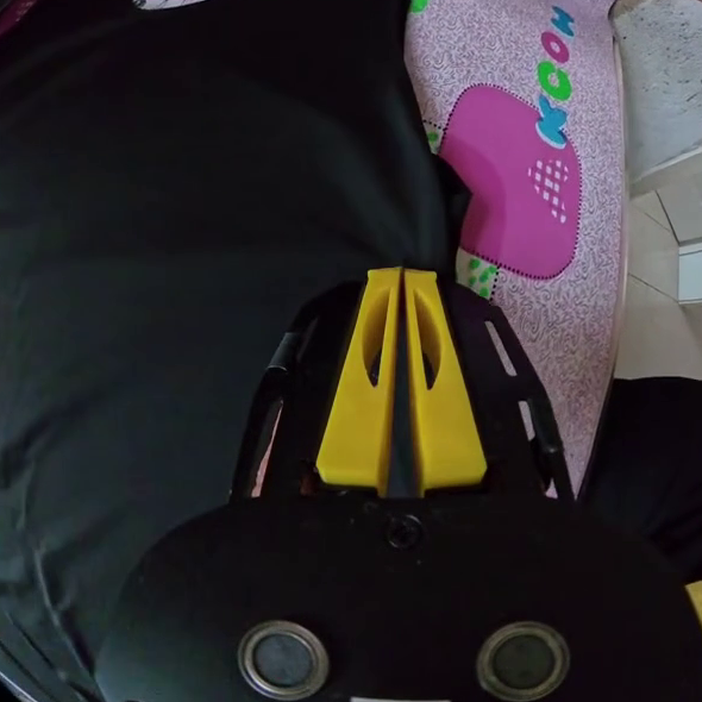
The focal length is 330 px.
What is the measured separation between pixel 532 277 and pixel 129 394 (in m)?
0.298

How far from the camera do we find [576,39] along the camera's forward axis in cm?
21.9

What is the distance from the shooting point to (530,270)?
22.4 centimetres

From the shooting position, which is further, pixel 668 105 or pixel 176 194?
pixel 668 105

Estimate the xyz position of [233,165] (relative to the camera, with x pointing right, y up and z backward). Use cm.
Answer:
(-8.2, 11.5, -19.2)

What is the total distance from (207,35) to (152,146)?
107 millimetres

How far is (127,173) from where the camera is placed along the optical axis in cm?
18.2

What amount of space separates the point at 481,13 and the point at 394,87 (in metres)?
0.165

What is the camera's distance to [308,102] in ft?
0.629

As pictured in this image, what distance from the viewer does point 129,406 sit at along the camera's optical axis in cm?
20.1

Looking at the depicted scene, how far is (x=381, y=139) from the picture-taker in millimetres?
197

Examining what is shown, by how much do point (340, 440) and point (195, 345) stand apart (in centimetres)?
16.0

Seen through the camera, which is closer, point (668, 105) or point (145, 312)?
point (145, 312)

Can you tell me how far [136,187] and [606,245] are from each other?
384 mm

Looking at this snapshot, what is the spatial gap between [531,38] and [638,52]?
36.0cm

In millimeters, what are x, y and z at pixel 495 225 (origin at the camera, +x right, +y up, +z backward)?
(106, 91, -219)

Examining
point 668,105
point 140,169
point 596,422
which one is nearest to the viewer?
point 140,169

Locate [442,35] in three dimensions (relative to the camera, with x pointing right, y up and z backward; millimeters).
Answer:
(69, 277, -201)

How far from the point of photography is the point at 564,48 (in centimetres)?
21.8

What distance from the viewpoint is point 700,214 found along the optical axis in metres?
1.000

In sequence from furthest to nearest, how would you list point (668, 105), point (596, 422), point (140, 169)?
point (668, 105), point (596, 422), point (140, 169)

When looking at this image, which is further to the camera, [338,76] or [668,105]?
[668,105]

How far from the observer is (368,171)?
196 millimetres
